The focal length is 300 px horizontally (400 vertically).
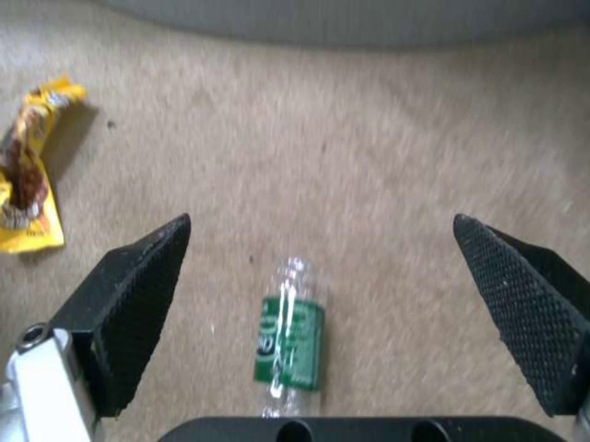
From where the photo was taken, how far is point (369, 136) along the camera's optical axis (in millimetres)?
397

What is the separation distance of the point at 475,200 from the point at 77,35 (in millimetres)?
623

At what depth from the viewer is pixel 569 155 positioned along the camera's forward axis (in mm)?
361

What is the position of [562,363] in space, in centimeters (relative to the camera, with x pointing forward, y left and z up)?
(7.2, -6.5, -2.6)

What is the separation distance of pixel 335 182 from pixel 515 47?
0.30 meters

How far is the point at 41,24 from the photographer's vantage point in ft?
1.63

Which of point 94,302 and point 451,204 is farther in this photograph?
point 451,204

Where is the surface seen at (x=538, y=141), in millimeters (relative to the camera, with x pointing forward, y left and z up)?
(371, -307, 74)

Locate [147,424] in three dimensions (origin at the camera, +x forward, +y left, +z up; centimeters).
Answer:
(29.4, 14.5, -15.3)

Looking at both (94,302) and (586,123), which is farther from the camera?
(586,123)

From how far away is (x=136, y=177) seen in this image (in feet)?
1.30

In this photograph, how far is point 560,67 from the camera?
1.316 feet

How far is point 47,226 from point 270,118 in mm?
290

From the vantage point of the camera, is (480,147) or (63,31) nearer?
(480,147)

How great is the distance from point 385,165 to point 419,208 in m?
0.06

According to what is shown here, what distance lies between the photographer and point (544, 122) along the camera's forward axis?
37.8cm

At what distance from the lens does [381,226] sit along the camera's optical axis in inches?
13.96

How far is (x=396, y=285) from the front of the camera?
0.33m

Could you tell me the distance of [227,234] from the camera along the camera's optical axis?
0.35m

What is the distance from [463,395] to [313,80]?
34.7 centimetres

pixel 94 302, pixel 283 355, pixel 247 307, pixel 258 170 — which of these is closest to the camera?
pixel 94 302

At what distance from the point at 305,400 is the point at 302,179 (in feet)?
0.68

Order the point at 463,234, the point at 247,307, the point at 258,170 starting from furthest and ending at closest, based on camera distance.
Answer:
the point at 258,170, the point at 247,307, the point at 463,234
